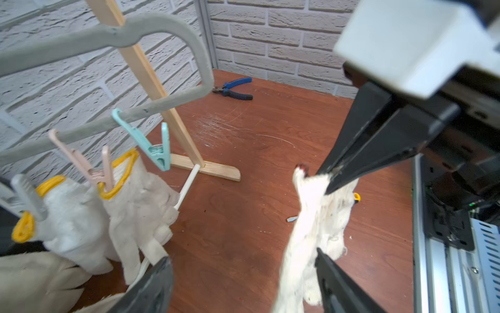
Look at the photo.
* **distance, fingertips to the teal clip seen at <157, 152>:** 15.4 cm
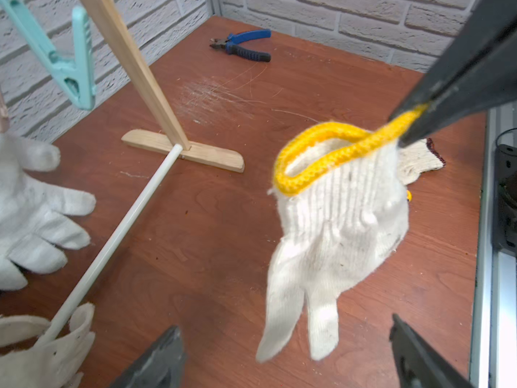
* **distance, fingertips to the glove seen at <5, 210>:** 31.3 cm
